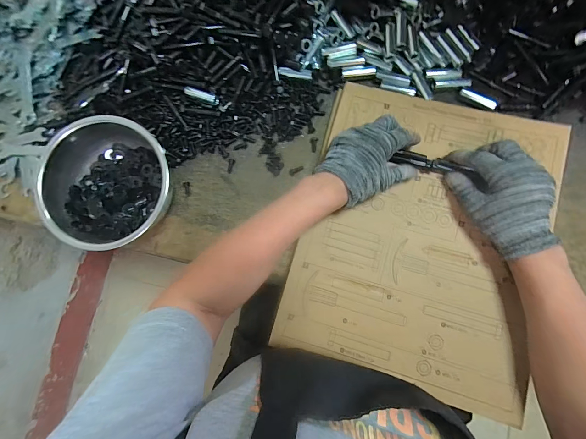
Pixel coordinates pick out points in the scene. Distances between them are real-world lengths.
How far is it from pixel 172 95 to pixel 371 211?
1.065 feet

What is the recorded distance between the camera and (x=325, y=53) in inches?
15.48

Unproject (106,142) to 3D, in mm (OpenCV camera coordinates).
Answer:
(-265, -109, 388)

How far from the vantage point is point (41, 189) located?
1.095 feet

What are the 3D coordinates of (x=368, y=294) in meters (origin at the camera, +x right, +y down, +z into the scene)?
(0.095, 0.095, 0.347)

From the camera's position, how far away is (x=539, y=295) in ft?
0.921

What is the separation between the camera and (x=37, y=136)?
1.317ft

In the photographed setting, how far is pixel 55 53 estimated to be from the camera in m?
0.392

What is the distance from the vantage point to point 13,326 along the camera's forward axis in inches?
27.01

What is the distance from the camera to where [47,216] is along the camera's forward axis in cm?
33.2

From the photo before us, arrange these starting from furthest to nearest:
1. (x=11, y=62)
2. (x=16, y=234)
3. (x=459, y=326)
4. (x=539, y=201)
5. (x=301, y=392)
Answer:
(x=16, y=234), (x=11, y=62), (x=459, y=326), (x=539, y=201), (x=301, y=392)

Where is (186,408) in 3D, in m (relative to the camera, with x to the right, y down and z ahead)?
(-0.081, 0.144, 0.208)

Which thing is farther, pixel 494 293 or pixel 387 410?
pixel 494 293

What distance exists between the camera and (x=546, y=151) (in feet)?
1.112

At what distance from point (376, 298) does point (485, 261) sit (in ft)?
0.453

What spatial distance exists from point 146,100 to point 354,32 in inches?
12.23

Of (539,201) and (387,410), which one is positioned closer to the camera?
(387,410)

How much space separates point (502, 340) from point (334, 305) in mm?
192

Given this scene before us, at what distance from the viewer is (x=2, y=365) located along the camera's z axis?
66.8 centimetres

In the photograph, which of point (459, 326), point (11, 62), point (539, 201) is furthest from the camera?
point (11, 62)

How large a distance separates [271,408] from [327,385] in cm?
5.5

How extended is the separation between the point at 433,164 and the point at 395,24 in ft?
0.672

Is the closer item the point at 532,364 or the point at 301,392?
the point at 301,392
